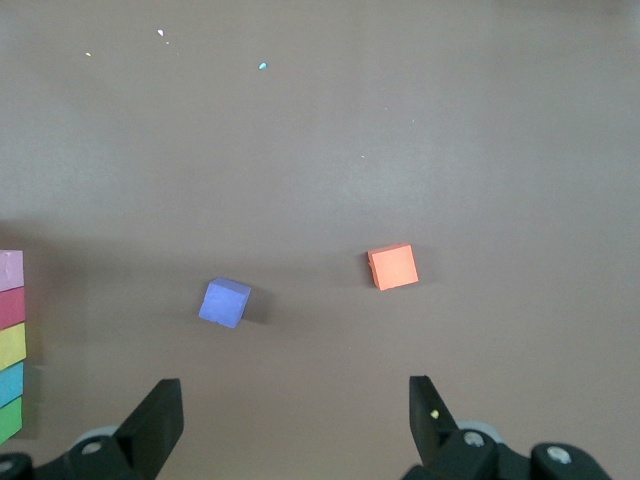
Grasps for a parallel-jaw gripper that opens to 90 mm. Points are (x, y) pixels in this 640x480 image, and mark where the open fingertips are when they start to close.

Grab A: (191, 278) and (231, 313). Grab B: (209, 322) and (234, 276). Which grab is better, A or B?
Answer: B

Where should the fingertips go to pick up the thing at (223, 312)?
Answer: [[204, 289], [251, 313]]

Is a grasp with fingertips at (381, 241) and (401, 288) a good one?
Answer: Yes

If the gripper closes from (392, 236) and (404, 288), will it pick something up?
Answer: Yes

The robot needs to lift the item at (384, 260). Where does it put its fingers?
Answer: [[365, 271], [416, 258]]

